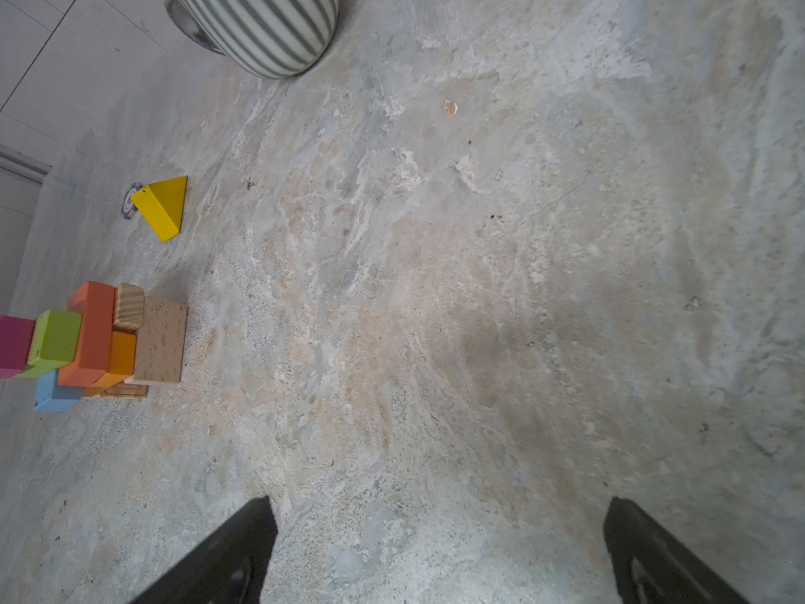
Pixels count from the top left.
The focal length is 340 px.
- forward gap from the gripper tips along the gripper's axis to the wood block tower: 13 cm
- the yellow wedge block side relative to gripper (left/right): Left
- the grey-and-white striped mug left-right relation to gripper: Left
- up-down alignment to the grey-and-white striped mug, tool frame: Up: 15 cm
